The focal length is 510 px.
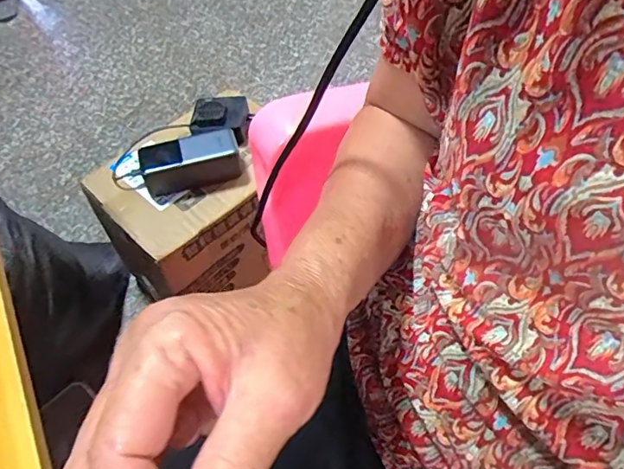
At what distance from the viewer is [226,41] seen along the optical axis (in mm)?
1400

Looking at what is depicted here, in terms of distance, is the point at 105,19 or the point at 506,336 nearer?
the point at 506,336

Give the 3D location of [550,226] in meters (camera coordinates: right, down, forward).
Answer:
(0.094, -0.003, 0.205)

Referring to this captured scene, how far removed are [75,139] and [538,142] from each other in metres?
1.211

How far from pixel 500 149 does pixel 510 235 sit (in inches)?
1.57

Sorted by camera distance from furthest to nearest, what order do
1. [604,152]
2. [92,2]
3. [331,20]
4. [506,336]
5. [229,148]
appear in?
[92,2], [331,20], [229,148], [506,336], [604,152]

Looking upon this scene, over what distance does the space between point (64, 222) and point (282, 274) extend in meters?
0.964

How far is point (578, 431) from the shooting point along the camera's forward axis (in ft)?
0.775

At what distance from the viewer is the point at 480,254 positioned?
25.8 cm

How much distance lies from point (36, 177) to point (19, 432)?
3.350 feet

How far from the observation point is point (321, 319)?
20.2cm

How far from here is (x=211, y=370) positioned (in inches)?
6.87

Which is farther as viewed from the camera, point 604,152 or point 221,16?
point 221,16

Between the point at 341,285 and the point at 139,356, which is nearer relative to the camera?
the point at 139,356

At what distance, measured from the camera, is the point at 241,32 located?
142.2 centimetres

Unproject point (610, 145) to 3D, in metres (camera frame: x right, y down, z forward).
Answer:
(0.104, -0.031, 0.182)

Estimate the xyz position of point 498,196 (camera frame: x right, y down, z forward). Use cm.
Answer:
(8.0, -1.6, 22.2)

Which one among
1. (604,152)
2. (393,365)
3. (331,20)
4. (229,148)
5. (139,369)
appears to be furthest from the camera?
(331,20)

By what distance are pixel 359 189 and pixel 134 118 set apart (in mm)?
1099

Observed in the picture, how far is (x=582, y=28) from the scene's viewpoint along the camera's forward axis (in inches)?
6.85

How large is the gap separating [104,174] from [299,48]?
786 millimetres

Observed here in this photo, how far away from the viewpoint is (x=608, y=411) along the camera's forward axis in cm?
22.3

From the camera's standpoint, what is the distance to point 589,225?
0.637ft
